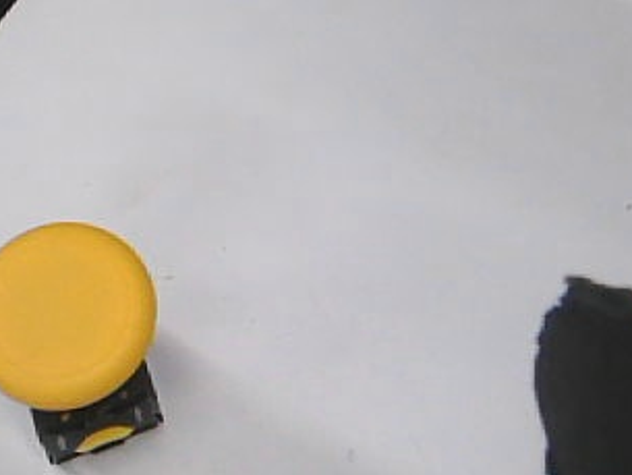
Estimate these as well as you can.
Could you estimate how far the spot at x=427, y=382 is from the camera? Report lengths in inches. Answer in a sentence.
From the viewpoint of this photo, the spot at x=427, y=382 is 11.5 inches away.

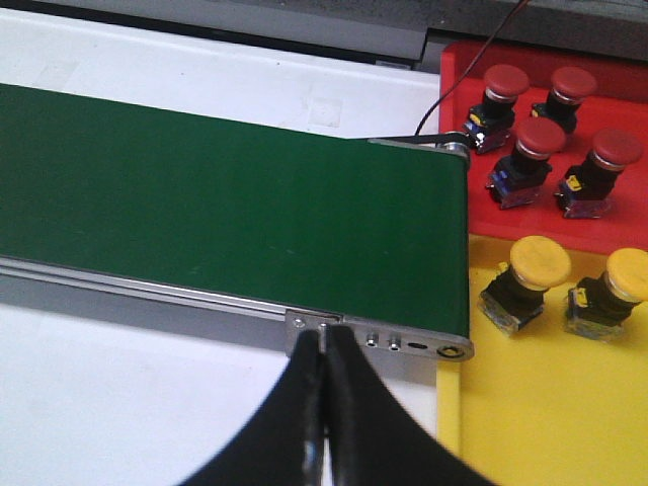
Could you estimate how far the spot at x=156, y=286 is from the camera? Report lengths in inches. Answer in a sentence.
From the viewpoint of this photo, the spot at x=156, y=286 is 12.0 inches away.

